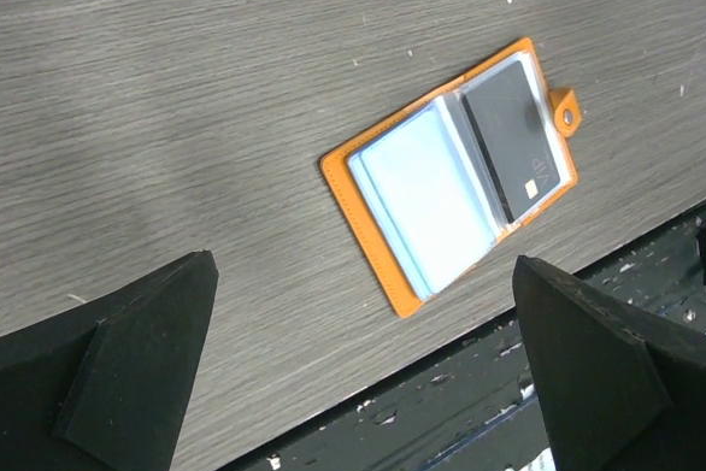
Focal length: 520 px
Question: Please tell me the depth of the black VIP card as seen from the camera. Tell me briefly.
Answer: Along the camera's viewing axis, the black VIP card is 306 mm out.

